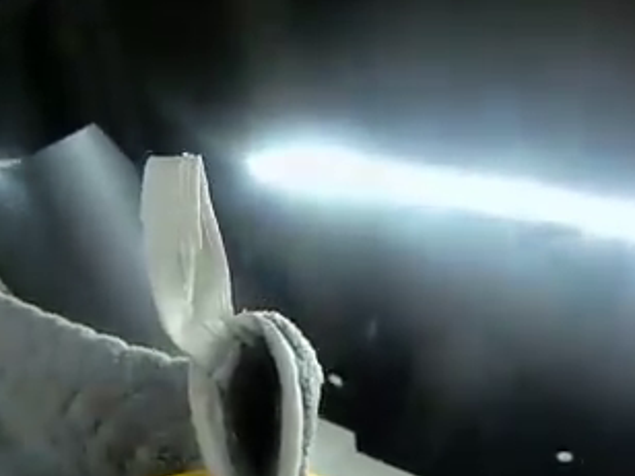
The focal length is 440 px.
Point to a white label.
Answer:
(184, 242)

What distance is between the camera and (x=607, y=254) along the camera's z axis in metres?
1.621

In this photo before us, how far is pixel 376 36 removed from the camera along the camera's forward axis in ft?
5.614

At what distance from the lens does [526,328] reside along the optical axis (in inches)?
77.75

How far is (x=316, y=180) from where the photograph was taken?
2050mm

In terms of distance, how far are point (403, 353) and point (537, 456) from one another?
111.4cm

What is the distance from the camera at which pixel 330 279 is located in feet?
8.094

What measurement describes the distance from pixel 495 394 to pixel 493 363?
0.728 ft

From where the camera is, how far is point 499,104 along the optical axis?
5.285ft

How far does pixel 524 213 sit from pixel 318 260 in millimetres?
1236

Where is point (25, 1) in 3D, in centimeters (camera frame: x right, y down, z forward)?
(-214.8, -193.9, 246.6)

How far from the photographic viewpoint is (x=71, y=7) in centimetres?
233.4

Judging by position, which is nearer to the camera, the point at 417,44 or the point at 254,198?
the point at 417,44

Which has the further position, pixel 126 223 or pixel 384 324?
pixel 384 324

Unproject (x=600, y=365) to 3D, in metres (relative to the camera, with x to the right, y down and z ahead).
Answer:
(1.466, 0.592, 1.803)

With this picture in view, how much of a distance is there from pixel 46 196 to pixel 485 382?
2.273 m

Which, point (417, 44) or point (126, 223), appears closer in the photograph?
point (126, 223)

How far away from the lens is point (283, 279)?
8.699 feet
